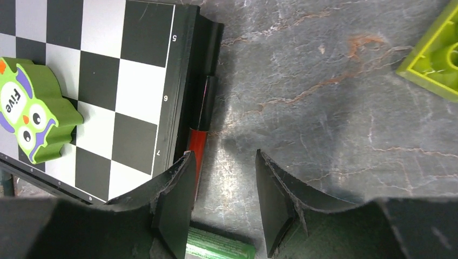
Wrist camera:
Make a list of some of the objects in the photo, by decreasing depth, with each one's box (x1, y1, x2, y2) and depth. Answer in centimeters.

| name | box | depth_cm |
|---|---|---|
| red and black pen | [188, 76, 218, 199] | 15.9 |
| green toy block | [0, 57, 83, 164] | 15.9 |
| black and white chessboard | [0, 0, 189, 203] | 15.0 |
| green toy block | [396, 0, 458, 102] | 11.1 |

